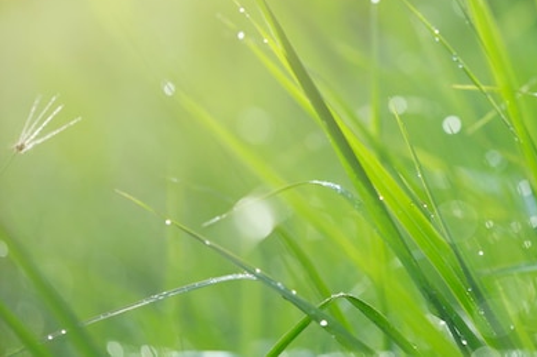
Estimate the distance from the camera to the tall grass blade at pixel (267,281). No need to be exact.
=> 0.55 m.
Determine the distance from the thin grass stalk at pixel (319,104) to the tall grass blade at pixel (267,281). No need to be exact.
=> 0.07 m.
